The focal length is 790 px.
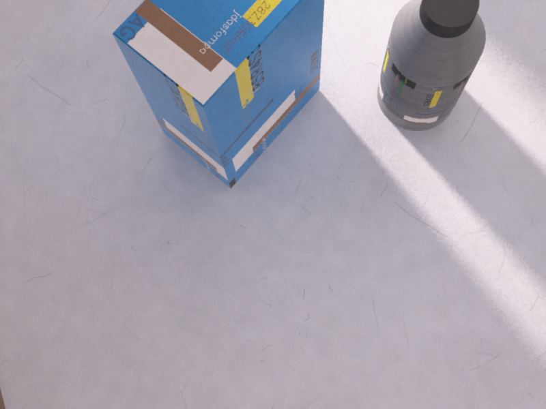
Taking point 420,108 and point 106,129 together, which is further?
point 106,129

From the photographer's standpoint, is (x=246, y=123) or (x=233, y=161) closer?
(x=246, y=123)

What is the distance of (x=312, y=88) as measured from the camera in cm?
53.4

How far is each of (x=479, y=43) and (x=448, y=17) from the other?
0.04 metres

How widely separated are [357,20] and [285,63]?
13.7 cm

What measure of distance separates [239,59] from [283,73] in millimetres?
70

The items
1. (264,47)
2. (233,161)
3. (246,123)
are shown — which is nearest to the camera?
(264,47)

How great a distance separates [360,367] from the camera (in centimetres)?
50.3

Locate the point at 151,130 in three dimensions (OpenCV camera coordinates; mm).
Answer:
(-85, -51, 547)

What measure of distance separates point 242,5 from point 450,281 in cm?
23.2

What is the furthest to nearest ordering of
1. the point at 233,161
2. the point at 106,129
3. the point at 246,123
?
1. the point at 106,129
2. the point at 233,161
3. the point at 246,123

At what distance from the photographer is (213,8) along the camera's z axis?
39.7 centimetres

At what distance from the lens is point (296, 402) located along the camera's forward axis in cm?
50.0

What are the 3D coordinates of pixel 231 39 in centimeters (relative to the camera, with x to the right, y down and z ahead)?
(-2.1, -8.3, 39.2)

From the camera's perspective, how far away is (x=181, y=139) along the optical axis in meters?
0.51

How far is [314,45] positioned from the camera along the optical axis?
1.538 ft

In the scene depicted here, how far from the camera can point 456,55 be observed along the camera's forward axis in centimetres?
44.1

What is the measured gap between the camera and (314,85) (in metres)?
0.53

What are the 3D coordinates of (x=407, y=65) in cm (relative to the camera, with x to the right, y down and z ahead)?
(7.7, -8.0, 45.4)

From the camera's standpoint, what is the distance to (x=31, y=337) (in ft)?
1.69

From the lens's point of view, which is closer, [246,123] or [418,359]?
[246,123]

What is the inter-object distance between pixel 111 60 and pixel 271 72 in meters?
0.17

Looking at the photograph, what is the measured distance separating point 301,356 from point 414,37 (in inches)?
8.32
